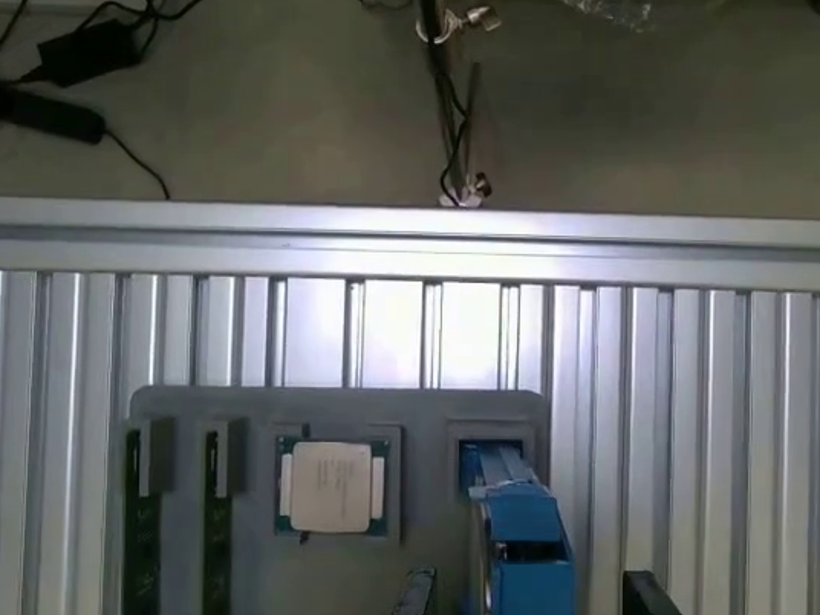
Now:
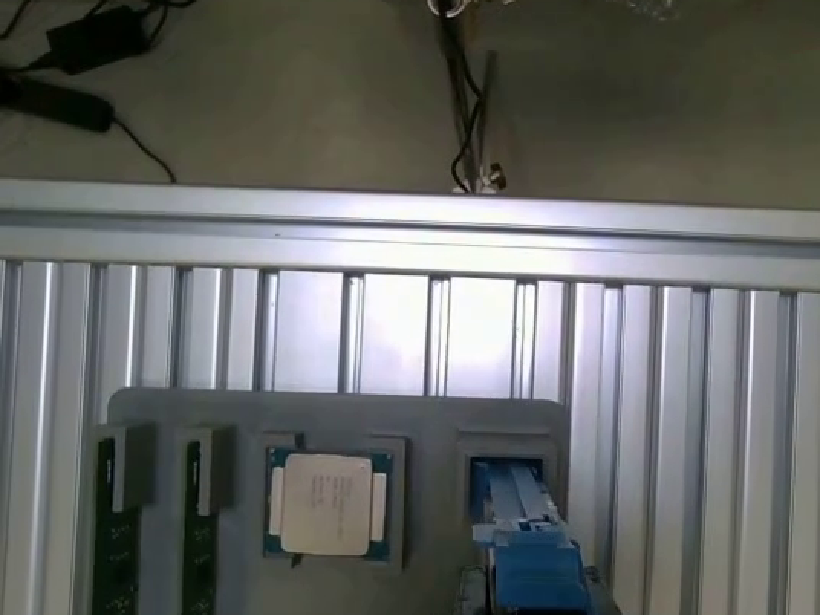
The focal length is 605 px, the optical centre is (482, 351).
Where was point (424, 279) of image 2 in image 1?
[418, 284]
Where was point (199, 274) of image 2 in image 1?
[214, 282]
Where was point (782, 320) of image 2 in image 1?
[738, 316]
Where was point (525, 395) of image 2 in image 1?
[510, 386]
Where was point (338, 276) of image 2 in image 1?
[341, 282]
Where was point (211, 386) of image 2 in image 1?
[227, 383]
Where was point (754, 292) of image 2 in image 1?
[715, 292]
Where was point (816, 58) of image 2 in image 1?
[788, 67]
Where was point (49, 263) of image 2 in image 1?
[77, 274]
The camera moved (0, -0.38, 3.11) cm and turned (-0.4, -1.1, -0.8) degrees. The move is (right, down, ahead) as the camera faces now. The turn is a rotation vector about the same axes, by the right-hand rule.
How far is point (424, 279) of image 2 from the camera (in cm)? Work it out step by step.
In image 1: (418, 284)
Lens distortion: small
With the camera's turn undone = (418, 284) rotated by (0.4, 1.1, 0.8) degrees = (431, 279)
Disparity in x = 431 - 424 = 7 px, too small to triangulate
Estimated depth ≈ 27.6 cm
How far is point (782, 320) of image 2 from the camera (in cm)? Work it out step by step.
In image 1: (738, 316)
Lens distortion: small
With the camera's turn undone = (738, 316) rotated by (0.4, 1.1, 0.8) degrees = (752, 315)
Disparity in x = 752 - 782 = -30 px
Pixels from centre = 752 - 482 = 270 px
Depth = (focal length · move right - pixels from centre · move ahead) / disparity = (605 · 0 - 270 · 3.11) / (-30) = (0 - 839.7) / (-30) = -839.7 / (-30) = 28.0 cm
